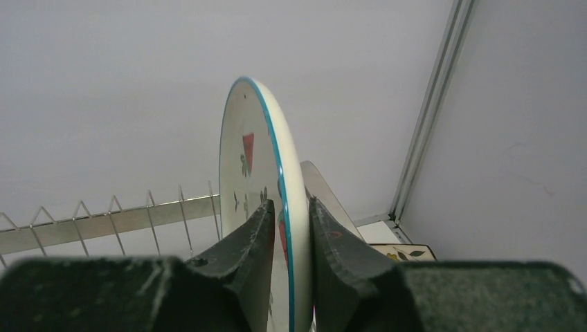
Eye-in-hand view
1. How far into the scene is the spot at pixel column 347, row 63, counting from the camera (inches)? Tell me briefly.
22.2 inches or so.
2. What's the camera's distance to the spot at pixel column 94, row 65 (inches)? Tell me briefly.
The spot at pixel column 94, row 65 sits about 17.1 inches away.
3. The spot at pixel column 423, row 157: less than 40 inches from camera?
yep
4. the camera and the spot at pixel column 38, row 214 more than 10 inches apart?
yep
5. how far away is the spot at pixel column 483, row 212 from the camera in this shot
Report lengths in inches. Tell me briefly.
23.4 inches.
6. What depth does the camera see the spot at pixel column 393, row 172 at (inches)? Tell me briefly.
Estimated at 30.4 inches.
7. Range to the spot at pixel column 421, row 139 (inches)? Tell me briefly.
27.8 inches or so.
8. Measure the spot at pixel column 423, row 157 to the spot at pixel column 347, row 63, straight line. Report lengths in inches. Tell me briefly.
~12.7 inches
